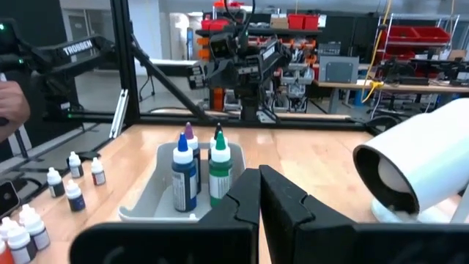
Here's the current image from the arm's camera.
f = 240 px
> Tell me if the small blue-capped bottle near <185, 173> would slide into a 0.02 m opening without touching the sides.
No.
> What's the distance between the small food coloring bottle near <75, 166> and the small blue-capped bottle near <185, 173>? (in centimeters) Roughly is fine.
24 cm.
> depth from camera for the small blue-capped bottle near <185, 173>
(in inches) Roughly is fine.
13 in.
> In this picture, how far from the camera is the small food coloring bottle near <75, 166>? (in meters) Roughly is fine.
0.43 m.
